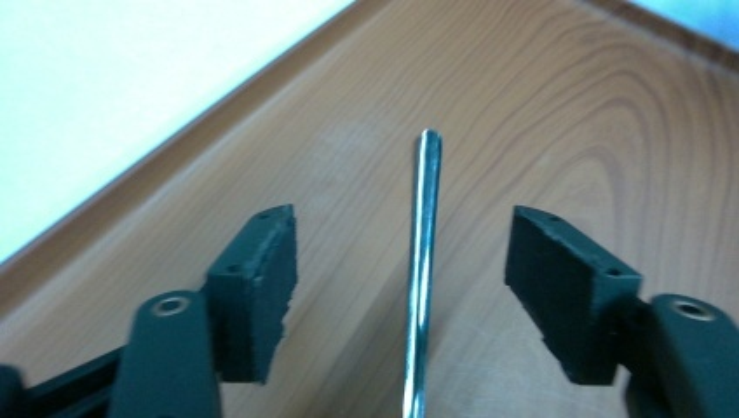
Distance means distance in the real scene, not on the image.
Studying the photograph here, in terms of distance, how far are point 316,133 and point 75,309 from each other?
10.4 cm

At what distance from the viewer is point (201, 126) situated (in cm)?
14.9

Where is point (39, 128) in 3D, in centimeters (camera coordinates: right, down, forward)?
(-13.1, -3.2, 14.9)

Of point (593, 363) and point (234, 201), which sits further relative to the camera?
point (234, 201)

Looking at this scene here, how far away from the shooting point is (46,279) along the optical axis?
0.387ft

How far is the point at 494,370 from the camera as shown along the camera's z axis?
0.124 m

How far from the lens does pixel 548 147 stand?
17.7 centimetres

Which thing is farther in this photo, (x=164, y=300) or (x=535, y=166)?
(x=535, y=166)

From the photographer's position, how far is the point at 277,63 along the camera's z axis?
17.0cm

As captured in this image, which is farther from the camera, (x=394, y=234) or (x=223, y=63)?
(x=223, y=63)

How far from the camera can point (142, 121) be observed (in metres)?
0.158

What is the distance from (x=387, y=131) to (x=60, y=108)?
5.38 inches

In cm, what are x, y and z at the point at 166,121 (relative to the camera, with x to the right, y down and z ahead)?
(-8.6, -3.7, 15.9)

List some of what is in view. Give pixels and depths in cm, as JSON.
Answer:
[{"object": "metal utensil", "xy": [424, 262], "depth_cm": 13.9}]

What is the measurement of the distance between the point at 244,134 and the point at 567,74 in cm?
17.3

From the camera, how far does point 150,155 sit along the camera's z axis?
0.452 feet

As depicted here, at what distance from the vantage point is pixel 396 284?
134 mm

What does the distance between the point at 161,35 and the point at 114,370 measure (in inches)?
6.95
